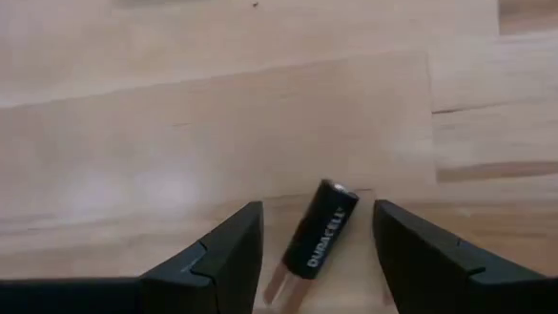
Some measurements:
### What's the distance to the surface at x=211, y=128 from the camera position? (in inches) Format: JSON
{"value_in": 4.8}

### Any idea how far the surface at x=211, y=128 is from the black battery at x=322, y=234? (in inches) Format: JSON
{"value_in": 2.3}

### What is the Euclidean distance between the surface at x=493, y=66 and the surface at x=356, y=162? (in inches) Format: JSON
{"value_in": 2.2}

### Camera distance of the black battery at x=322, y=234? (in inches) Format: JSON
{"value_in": 4.3}

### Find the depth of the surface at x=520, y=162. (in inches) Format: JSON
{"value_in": 4.0}

